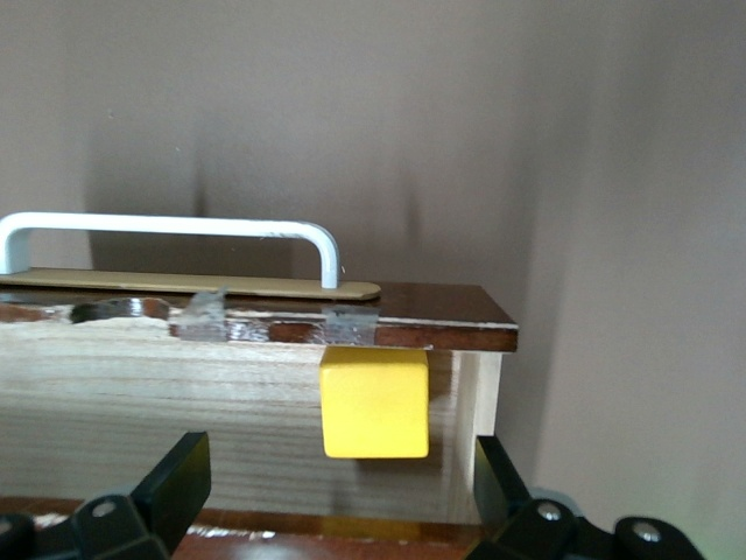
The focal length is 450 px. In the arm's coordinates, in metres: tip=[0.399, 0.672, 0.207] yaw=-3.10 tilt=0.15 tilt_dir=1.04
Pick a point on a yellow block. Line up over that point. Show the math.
Yellow block: pixel (374, 387)
Spot straight below the gripper: (358, 390)
Gap right in the image ≈ 0.007 m
Gap up in the image ≈ 0.002 m
Image right, in the arm's axes = (cos(yaw), sin(yaw)) = (cos(-3.10), sin(-3.10)) = (-0.999, -0.042)
Image up, in the arm's axes = (-sin(yaw), cos(yaw)) = (0.042, -0.999)
Move = gap right × image right + gap up × image up = 0.007 × (-0.999, -0.042) + 0.002 × (0.042, -0.999) = (-0.007, -0.002) m
Goal = tip + move = (0.399, 0.672) + (-0.007, -0.002) = (0.392, 0.670) m
Distance to move = √((-0.007)² + (-0.002)²) = 0.007 m
Lined up already (within 0.02 m)? 0.007 < 0.02, so yes
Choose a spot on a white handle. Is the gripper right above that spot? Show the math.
White handle: pixel (16, 226)
Spot straight below the gripper: (358, 390)
Gap right in the image ≈ -0.166 m
Gap up in the image ≈ 0.073 m
Image right, in the arm's axes = (cos(yaw), sin(yaw)) = (cos(-3.10), sin(-3.10)) = (-0.999, -0.042)
Image up, in the arm's axes = (-sin(yaw), cos(yaw)) = (0.042, -0.999)
Move = gap right × image right + gap up × image up = -0.166 × (-0.999, -0.042) + 0.073 × (0.042, -0.999) = (0.169, -0.066) m
Goal = tip + move = (0.399, 0.672) + (0.169, -0.066) = (0.568, 0.606) m
Distance to move = √(0.169² + (-0.066)²) = 0.181 m
Lined up (within 0.02 m)? 0.181 ≥ 0.02, so no
